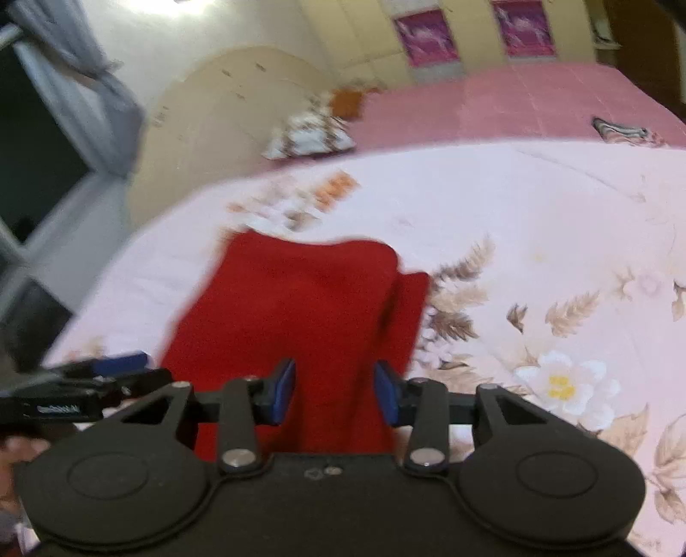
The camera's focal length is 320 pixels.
Question: Let me know the depth of the spot at pixel (585, 352). (Unit: mm) Just the number.
Answer: 174

Question: Find the distance between the spot at pixel (275, 142) and the camera. (Unit: mm) Just the number.
Answer: 1386

Question: distance the spot at pixel (465, 235) and the spot at pixel (599, 225)
(Unit: mm) Just the number.
Answer: 142

Question: How far does the spot at pixel (465, 235) lie from the point of view of this shot? (Unit: mm) Just the number.
Answer: 295

Question: Which is the far one, the spot at pixel (599, 225) or the spot at pixel (160, 345)?
Answer: spot at pixel (160, 345)

Question: what is distance between the spot at pixel (275, 142) and the spot at pixel (104, 327)
(Unit: mm) Just the number.
Answer: 1199

